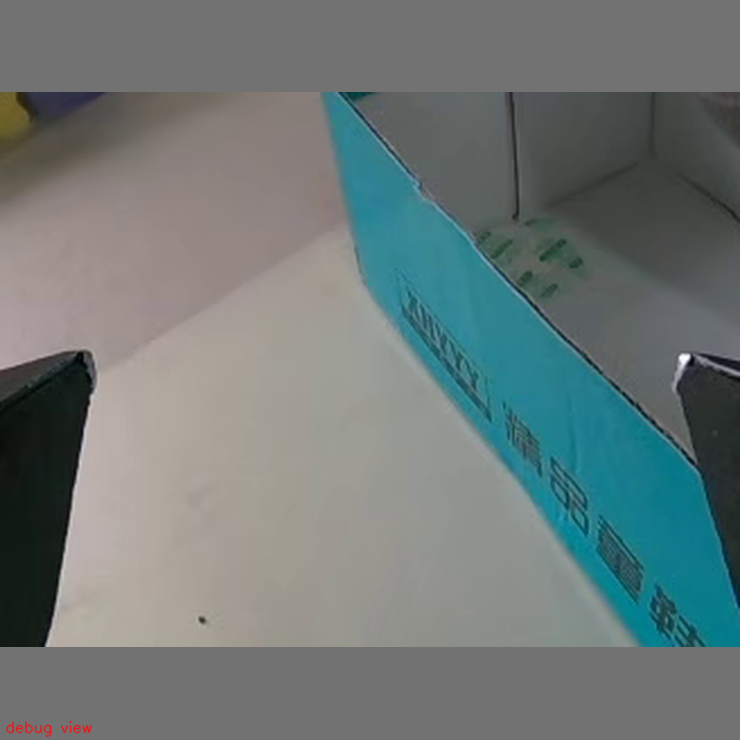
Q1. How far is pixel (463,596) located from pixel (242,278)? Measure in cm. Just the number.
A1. 15.4

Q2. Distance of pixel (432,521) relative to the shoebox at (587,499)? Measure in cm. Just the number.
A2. 5.8

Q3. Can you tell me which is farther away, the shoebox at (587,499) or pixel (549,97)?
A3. pixel (549,97)

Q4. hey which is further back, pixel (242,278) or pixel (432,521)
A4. pixel (242,278)

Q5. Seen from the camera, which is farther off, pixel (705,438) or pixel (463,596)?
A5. pixel (463,596)

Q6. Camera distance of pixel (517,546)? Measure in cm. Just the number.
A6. 24.1

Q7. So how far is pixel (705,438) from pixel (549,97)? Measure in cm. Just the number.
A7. 22.2

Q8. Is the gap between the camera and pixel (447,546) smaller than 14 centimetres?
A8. No.

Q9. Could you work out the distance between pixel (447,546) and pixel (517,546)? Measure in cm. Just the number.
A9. 1.9

